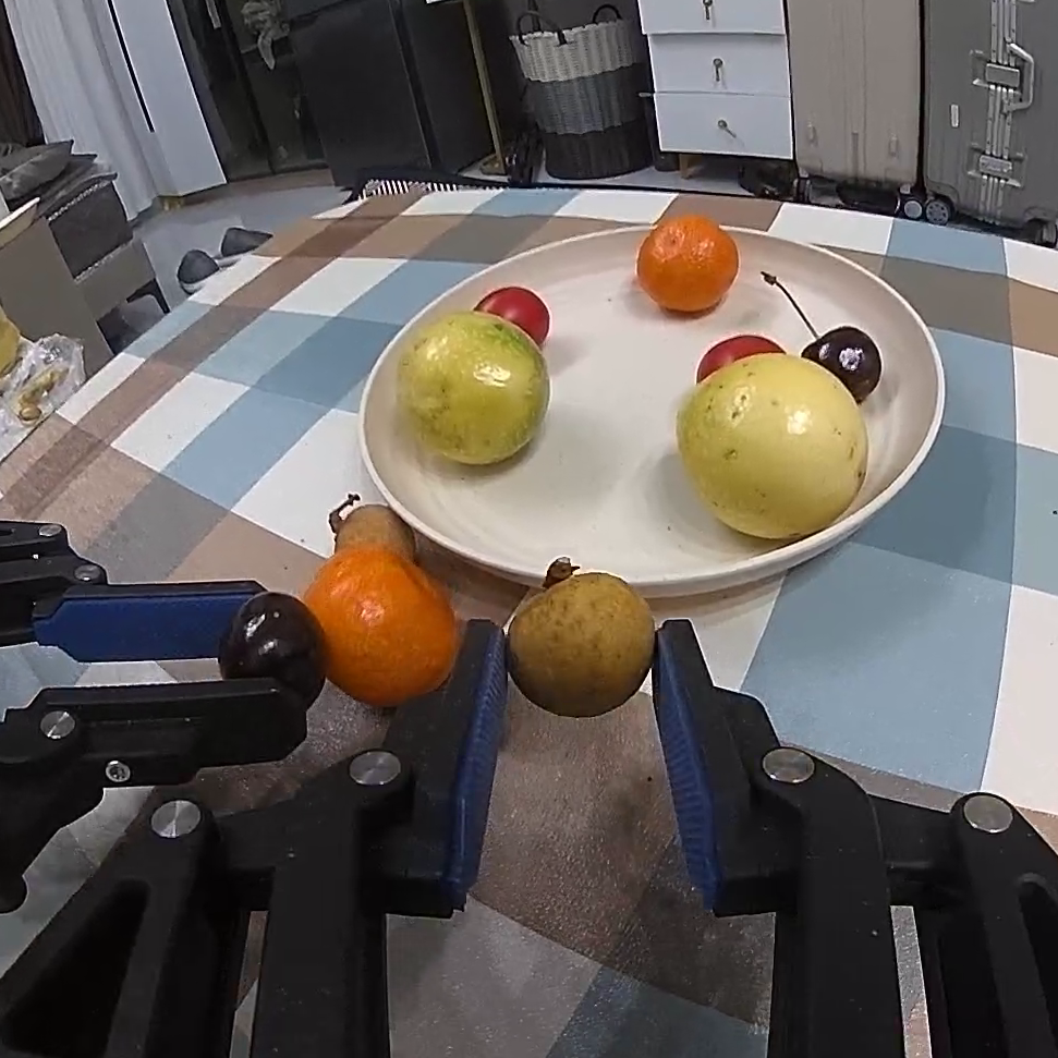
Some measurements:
What's the minimum gripper opening that fits around the orange at pixel [686, 265]?
Approx. 3.9 cm

How broad is the brown fruit at pixel [578, 639]?
Approx. 2.6 cm

the depth at the orange at pixel [686, 265]?
Approx. 25.1 cm

How far away does the cream plate at pixel [596, 490] sit from the point where this was shot?
Approx. 20.9 cm

Tell me how far into the scene the brown fruit at pixel [578, 639] sits, measured from the camera.
Approx. 11.5 cm

